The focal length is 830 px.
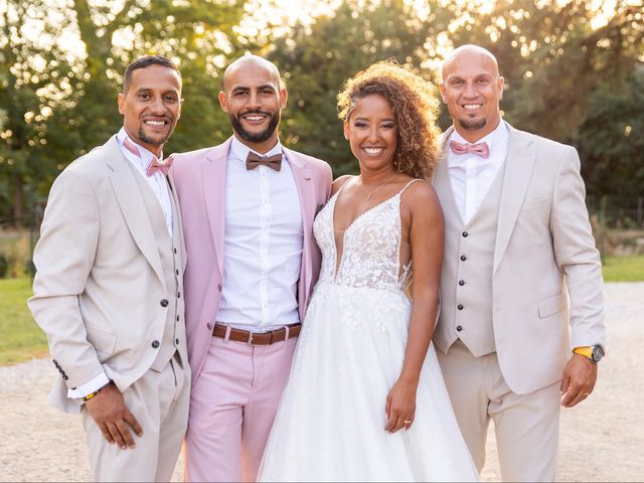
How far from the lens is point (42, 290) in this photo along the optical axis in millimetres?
3553

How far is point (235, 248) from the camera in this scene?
13.8 ft

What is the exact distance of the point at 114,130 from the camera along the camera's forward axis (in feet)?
86.6

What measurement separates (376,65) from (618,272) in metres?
15.2

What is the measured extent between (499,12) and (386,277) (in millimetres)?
14923

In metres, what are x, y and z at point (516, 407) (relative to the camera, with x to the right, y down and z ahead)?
(0.93, 0.79, 4.00)

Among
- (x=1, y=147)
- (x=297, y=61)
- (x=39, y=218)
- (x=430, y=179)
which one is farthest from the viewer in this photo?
(x=297, y=61)

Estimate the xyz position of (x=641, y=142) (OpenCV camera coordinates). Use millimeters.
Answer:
(13615, -4224, 35562)

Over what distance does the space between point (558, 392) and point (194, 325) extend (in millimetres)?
1806

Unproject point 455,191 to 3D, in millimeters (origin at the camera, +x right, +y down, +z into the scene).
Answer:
(652, -243, 4078)

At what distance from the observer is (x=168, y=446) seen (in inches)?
153

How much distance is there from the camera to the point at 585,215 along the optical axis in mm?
3955

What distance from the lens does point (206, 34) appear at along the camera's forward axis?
26469mm

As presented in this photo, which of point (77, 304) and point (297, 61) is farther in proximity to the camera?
point (297, 61)

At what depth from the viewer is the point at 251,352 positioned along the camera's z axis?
413 cm

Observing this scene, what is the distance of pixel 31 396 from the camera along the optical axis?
809 centimetres

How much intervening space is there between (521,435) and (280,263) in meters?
1.44

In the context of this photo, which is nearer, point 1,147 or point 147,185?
point 147,185

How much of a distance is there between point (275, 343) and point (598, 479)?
2.93 m

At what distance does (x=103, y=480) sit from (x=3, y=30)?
82.5ft

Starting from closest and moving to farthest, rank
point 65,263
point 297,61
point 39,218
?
point 65,263 < point 39,218 < point 297,61

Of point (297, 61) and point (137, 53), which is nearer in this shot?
point (137, 53)

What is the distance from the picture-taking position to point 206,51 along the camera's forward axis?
86.2ft
